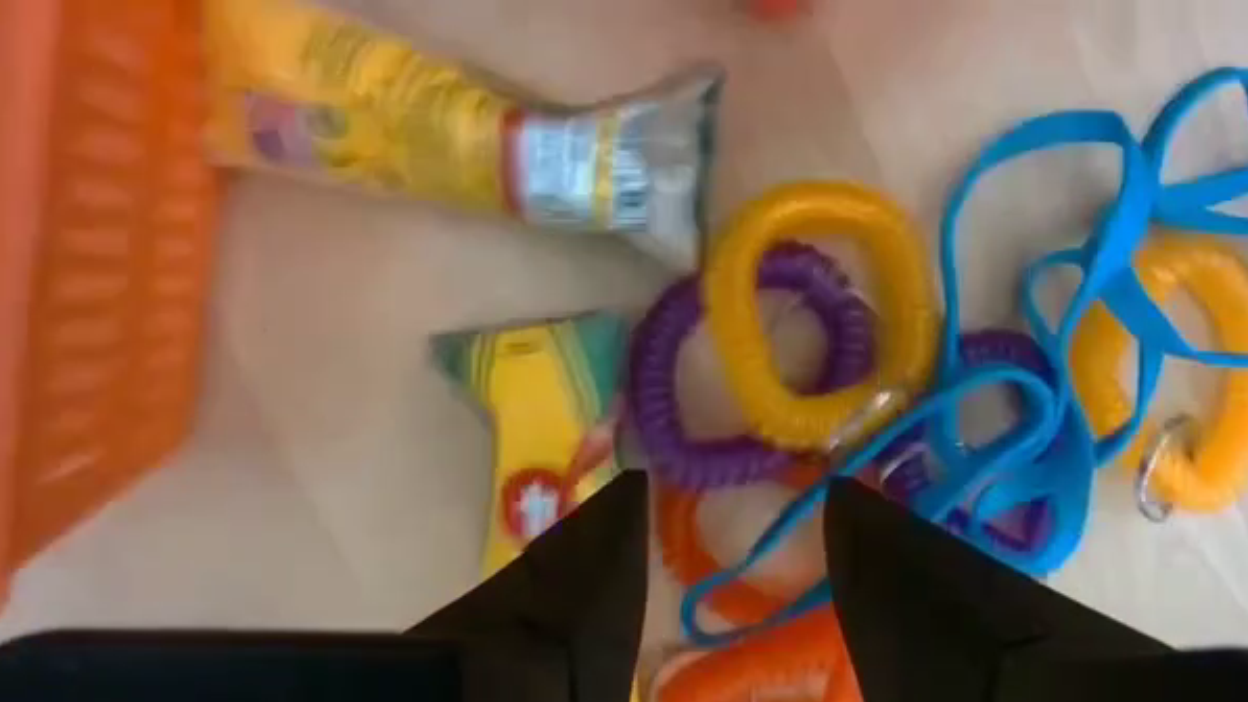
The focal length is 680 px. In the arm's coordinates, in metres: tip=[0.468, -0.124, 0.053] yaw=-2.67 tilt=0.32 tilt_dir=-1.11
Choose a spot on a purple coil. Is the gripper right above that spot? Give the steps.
Purple coil: pixel (705, 387)
Where the gripper would land: (710, 458)
Error right in the picture ≈ -0.001 m
Error up in the picture ≈ 0.017 m
Picture right, in the arm's axes = (cos(yaw), sin(yaw)) = (cos(-2.67), sin(-2.67)) = (-0.891, -0.454)
Picture up, in the arm's axes = (-sin(yaw), cos(yaw)) = (0.454, -0.891)
Move = error right × picture right + error up × picture up = -0.001 × (-0.891, -0.454) + 0.017 × (0.454, -0.891) = (0.009, -0.015) m
Goal = tip + move = (0.468, -0.124) + (0.009, -0.015) = (0.477, -0.139) m
Distance to move = √(0.009² + (-0.015)²) = 0.017 m
Lined up (within 0.02 m)? 0.017 < 0.02, so yes
